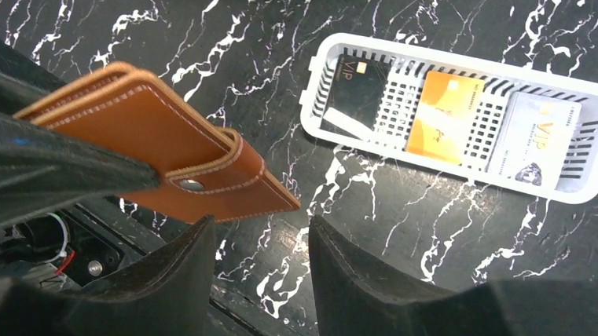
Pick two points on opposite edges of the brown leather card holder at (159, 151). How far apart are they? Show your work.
Physical span ≈ 10.2 cm
Opposite edges: (65, 85), (255, 216)
Span in pixels = √((255 − 65)² + (216 − 85)²) = 231 px
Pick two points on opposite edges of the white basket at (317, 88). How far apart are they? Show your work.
Physical span ≈ 11.1 cm
Opposite edges: (443, 172), (468, 56)
Span in pixels = √((468 − 443)² + (172 − 56)²) = 119 px
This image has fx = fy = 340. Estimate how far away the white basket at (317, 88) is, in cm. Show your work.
Depth = focal length × physical span / span in pixels = 340 × 11.1 / 119 = 31.7 cm
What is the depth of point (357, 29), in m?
0.373
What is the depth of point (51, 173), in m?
0.128
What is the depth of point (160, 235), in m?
0.425
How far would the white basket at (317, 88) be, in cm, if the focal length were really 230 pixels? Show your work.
Depth = focal length × physical span / span in pixels = 230 × 11.1 / 119 = 21.5 cm
